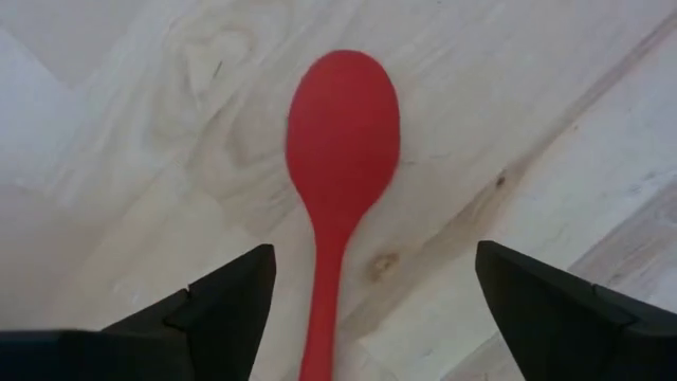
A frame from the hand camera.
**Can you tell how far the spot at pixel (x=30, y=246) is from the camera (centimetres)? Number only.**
14.2

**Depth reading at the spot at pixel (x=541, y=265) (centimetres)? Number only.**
8.4

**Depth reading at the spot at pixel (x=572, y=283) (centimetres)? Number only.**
7.4

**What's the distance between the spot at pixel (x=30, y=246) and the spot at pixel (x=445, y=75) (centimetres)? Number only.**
18.0

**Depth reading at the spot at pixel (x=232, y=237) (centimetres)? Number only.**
13.5

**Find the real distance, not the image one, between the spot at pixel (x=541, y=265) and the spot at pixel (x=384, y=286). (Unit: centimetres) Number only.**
6.2

